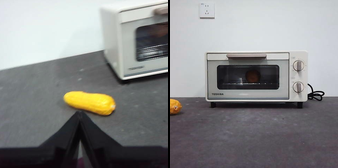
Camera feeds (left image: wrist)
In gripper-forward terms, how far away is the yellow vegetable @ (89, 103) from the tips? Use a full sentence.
For the fingertips to be even with the yellow vegetable @ (89, 103), the arm must advance 21.0 centimeters.
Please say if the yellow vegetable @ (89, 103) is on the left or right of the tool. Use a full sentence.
Aligning the TCP with the yellow vegetable @ (89, 103) requires a shift to the right.
